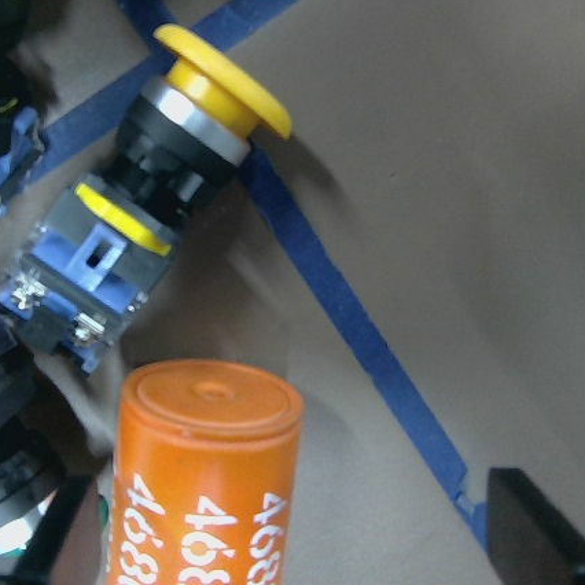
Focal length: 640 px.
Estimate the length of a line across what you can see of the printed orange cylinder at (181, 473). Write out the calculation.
Physical size: about 4.2 cm
Edges: (114, 468), (294, 483)
Apparent size = sqrt((294 - 114)^2 + (483 - 468)^2) = 181 px
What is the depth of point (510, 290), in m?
0.183
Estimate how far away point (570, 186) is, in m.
0.179
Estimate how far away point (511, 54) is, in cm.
17.1
